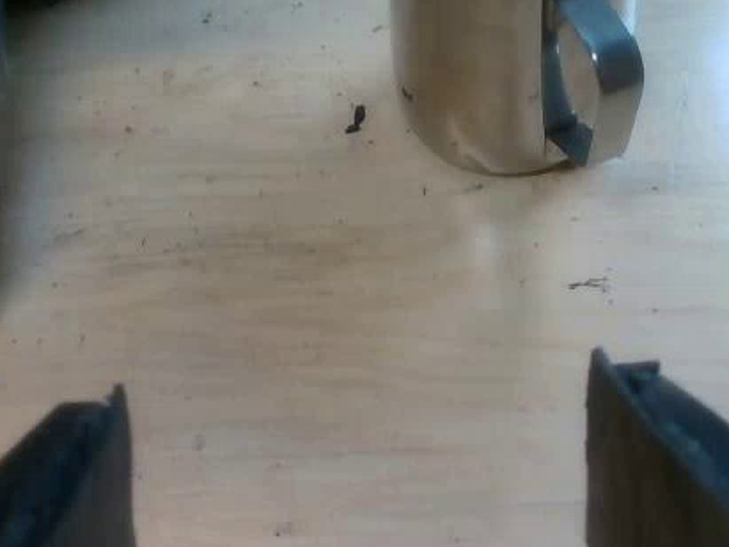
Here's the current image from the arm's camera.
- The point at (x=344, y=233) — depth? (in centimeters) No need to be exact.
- 36 centimeters
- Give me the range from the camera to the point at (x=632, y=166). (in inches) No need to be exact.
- 14 inches
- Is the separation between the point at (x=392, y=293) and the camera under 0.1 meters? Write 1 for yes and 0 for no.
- 0
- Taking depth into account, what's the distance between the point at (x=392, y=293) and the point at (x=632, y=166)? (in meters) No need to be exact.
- 0.09 meters
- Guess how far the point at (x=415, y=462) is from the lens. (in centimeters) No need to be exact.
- 32 centimeters
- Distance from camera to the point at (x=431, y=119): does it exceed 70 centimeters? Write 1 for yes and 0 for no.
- 0
